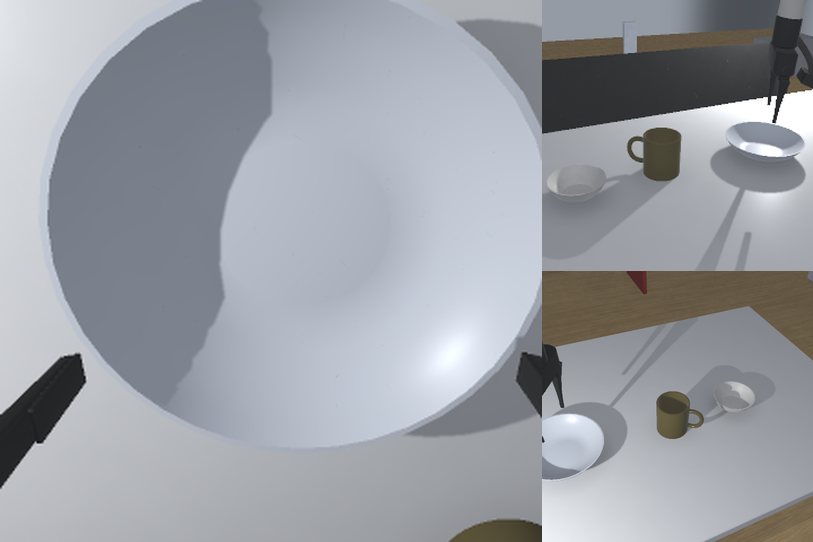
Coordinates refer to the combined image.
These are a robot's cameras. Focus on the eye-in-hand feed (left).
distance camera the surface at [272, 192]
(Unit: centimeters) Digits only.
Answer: 17.5
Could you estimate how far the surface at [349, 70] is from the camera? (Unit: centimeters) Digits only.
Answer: 14.0
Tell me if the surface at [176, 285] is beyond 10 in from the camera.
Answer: no
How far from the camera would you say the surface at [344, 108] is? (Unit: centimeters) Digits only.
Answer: 15.4
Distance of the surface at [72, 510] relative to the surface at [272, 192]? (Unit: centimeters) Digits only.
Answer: 23.7
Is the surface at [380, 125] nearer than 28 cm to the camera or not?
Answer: yes
